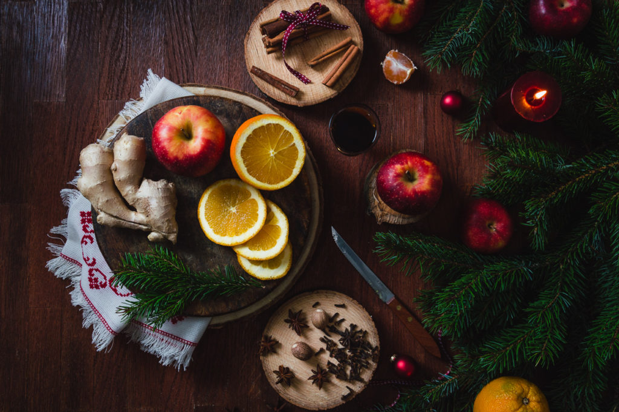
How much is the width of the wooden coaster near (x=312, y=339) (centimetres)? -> 12.7 cm
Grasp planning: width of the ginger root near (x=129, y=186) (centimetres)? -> 7.3 cm
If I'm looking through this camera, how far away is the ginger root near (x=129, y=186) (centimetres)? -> 47.3 cm
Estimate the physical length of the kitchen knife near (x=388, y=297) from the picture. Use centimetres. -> 18.4 cm
